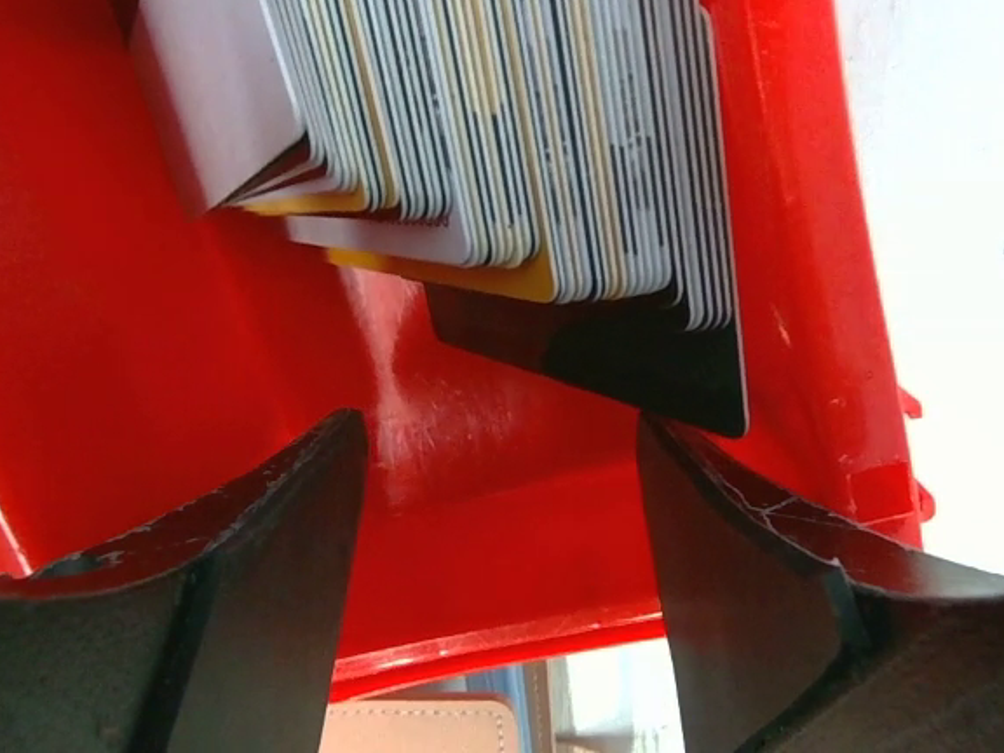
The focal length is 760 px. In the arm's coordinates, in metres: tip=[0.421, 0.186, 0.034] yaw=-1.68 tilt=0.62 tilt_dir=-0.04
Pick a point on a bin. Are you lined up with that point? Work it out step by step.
Bin: pixel (33, 265)
Where the gripper would land if lowered vertically: (503, 396)
Error right in the picture ≈ -0.069 m
Error up in the picture ≈ 0.037 m
Picture right, in the arm's axes = (cos(yaw), sin(yaw)) = (cos(-1.68), sin(-1.68)) = (-0.109, -0.994)
Picture up, in the arm's axes = (-sin(yaw), cos(yaw)) = (0.994, -0.109)
Move = error right × picture right + error up × picture up = -0.069 × (-0.109, -0.994) + 0.037 × (0.994, -0.109) = (0.044, 0.065) m
Target = tip + move = (0.421, 0.186) + (0.044, 0.065) = (0.465, 0.251) m
Length of the move = √(0.044² + 0.065²) = 0.078 m
Lined up (within 0.02 m)? 0.078 ≥ 0.02, so no
